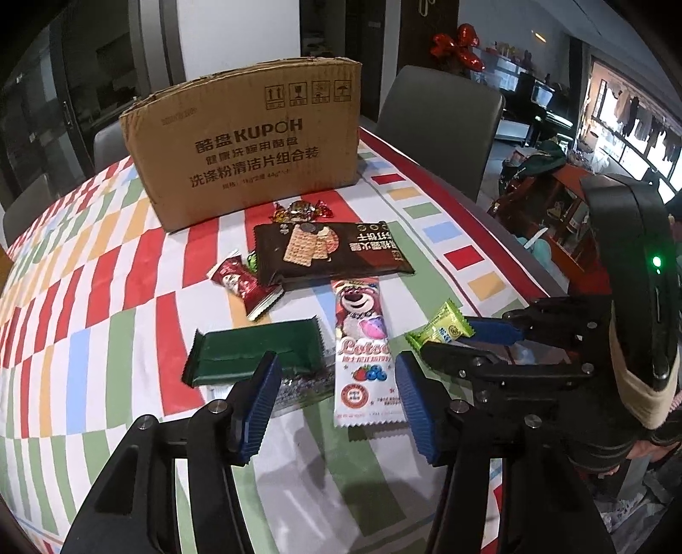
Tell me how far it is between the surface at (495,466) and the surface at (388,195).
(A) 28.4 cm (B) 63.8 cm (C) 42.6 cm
A
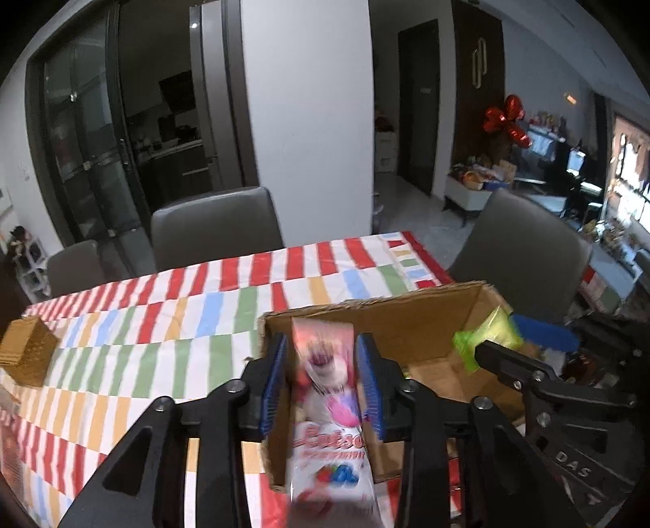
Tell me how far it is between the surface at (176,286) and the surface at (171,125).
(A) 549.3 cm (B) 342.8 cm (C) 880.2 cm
B
